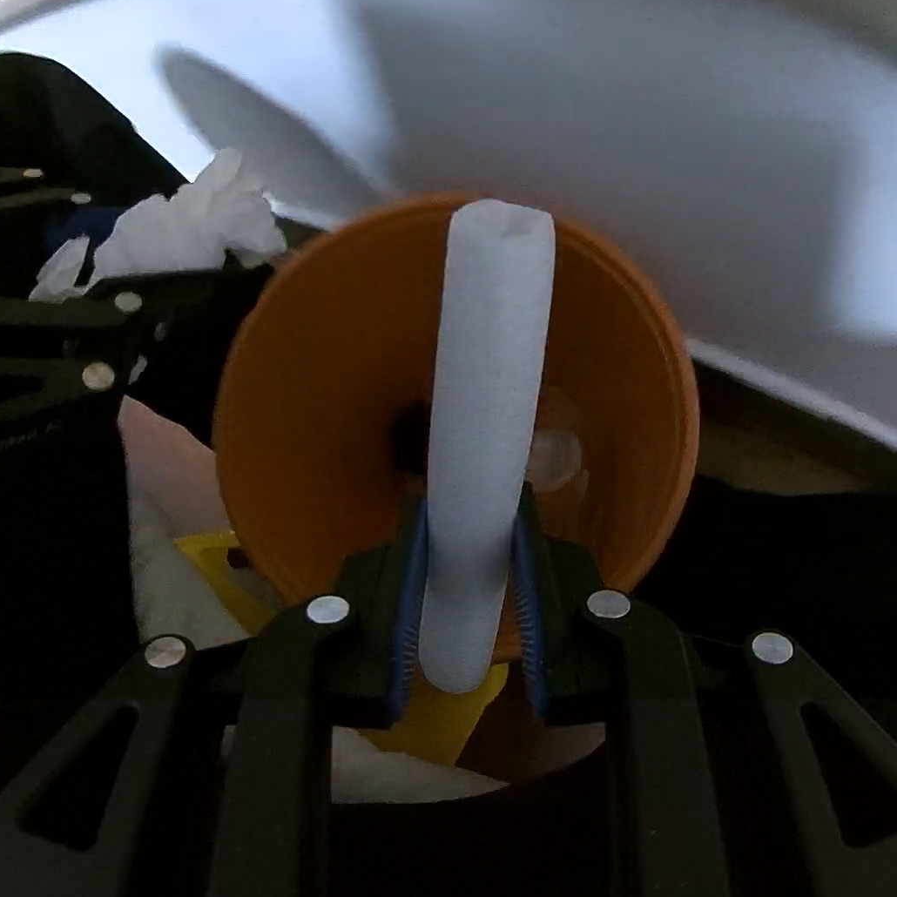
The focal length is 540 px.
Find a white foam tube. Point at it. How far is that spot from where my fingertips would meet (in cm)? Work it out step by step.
Where the fingertips would meet: pixel (475, 524), depth ≈ 12.9 cm
White foam tube: pixel (501, 250), depth ≈ 9.0 cm
Ahead = object depth − fingertip depth = 9.0 − 12.9 = -3.9 cm
Right of the fingertips ≈ 0.4 cm
Down from the fingertips ≈ -5.8 cm
Distance = √(ahead² + right² + down²) = √((-3.9)² + 0.4² + (-5.8)²) = 7.0 cm
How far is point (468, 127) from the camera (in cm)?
26.0
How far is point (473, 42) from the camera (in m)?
0.19
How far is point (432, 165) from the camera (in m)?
0.31
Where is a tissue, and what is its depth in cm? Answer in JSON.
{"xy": [220, 214], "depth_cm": 13.2}
